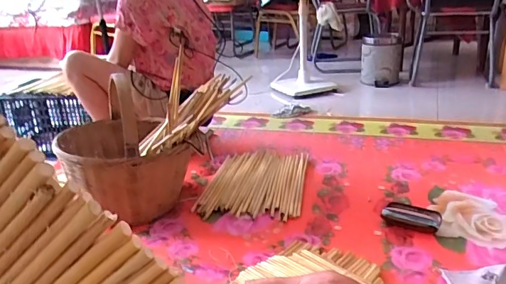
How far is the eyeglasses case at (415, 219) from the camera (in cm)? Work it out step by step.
Endpoints: (382, 209), (440, 224)
Real size ~ 17.8 cm
Apparent size = sqrt((440 - 382)**2 + (224 - 209)**2) = 60 px
Focal length ~ 450 px
Distance = focal length * real size / apparent size = 450 * 17.8 / 60 = 133.5 cm
